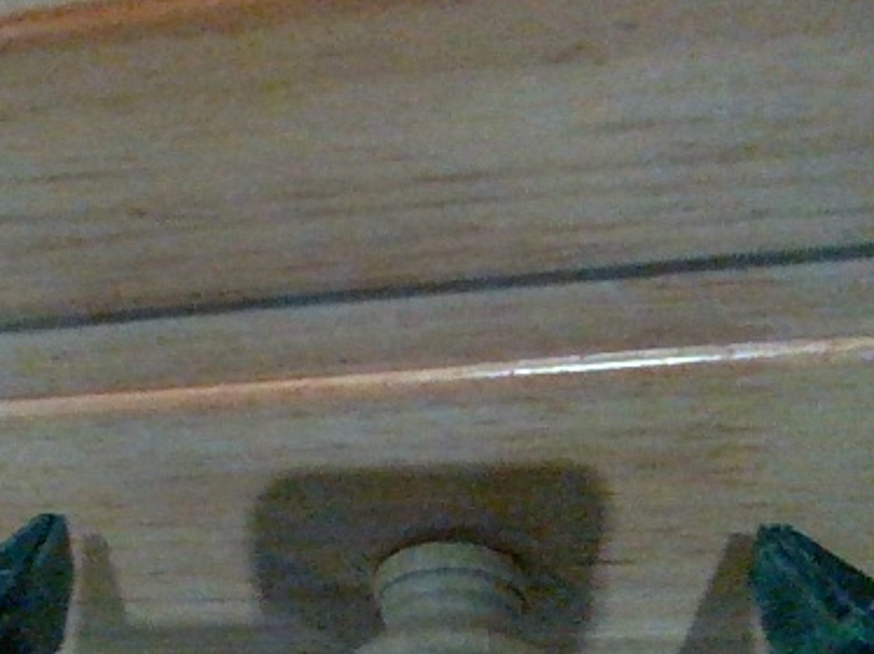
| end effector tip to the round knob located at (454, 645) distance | 0.011 meters |
